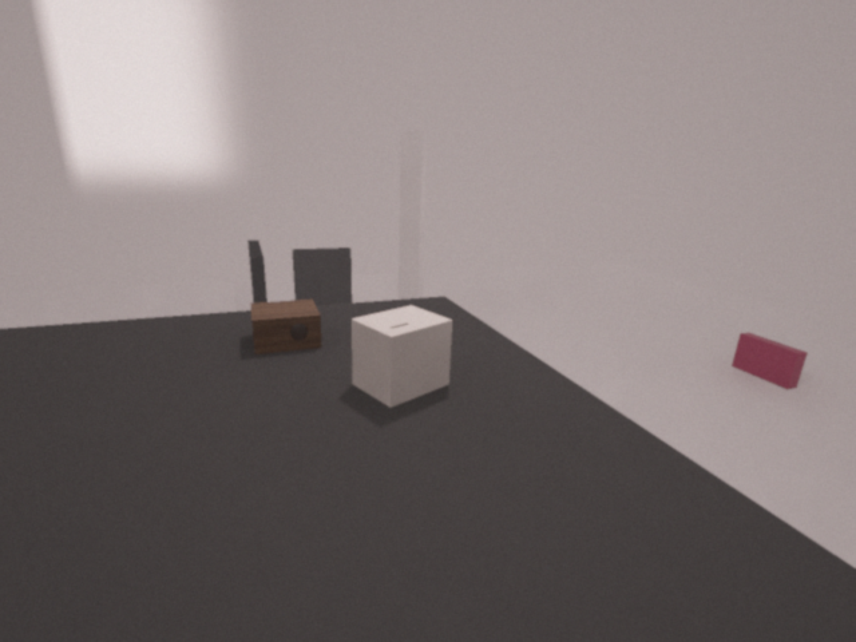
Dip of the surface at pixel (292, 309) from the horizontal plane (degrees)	0
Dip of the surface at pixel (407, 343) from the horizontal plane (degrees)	90
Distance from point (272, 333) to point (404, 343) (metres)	0.21
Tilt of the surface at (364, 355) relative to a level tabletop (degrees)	90
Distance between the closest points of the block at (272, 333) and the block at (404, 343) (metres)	0.11
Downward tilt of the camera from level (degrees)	19
